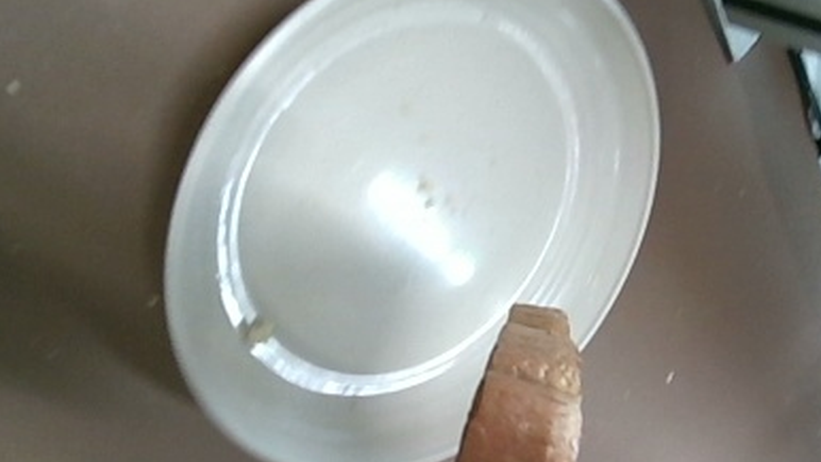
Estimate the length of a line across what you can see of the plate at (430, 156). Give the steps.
Physical span ≈ 19.7 cm
Opposite edges: (190, 385), (628, 17)
Apparent span = sqrt((628 - 190)^2 + (385 - 17)^2) = 572 px
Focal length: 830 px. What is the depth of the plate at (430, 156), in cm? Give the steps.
Distance from the camera = focal length * physical span / apparent span = 830 * 19.7 / 572 = 28.6 cm
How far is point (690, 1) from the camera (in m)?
0.351
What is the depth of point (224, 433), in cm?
30.3
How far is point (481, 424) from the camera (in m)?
0.119
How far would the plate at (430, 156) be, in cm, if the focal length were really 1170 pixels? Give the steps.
Distance from the camera = focal length * physical span / apparent span = 1170 * 19.7 / 572 = 40.3 cm
